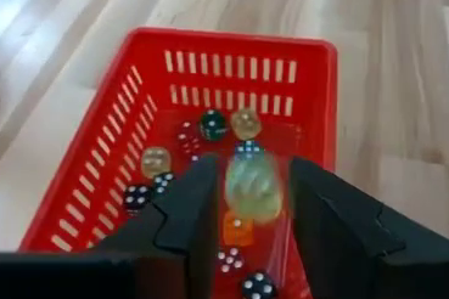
### how far do the fingers have to go forward to get to the basket @ x=181, y=72
A) 47.8 cm
B) 6.7 cm
C) 12.9 cm
D) 24.8 cm
C

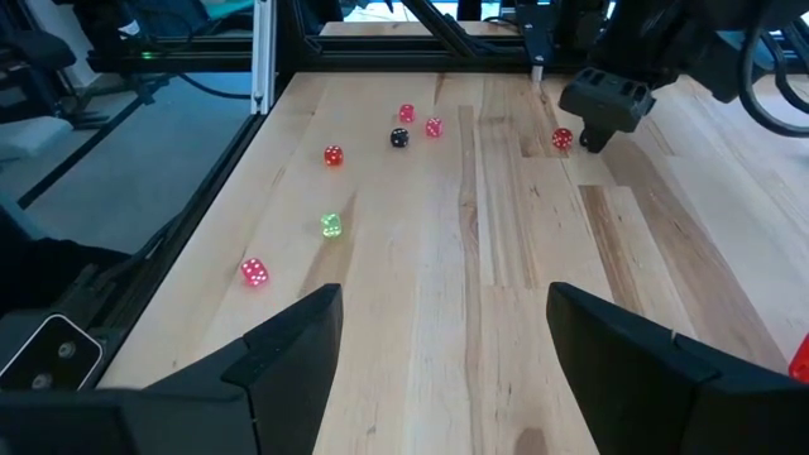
### how far do the fingers have to go forward to get to the red die @ x=254, y=271
A) 7.6 cm
B) 3.7 cm
C) 15.7 cm
D) 32.4 cm
C

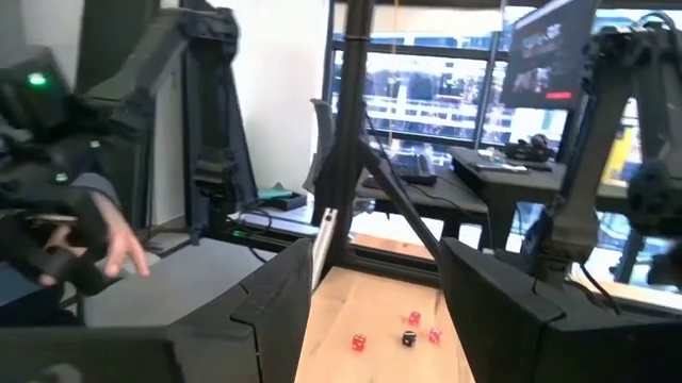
### how far do the fingers have to go forward to get to the dice @ x=358, y=339
A) 38.2 cm
B) 23.5 cm
B

